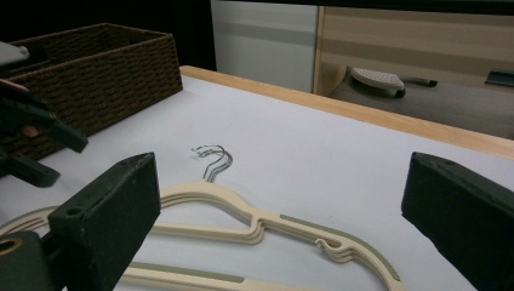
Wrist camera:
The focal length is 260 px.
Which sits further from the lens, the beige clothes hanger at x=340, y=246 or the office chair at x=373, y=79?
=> The office chair
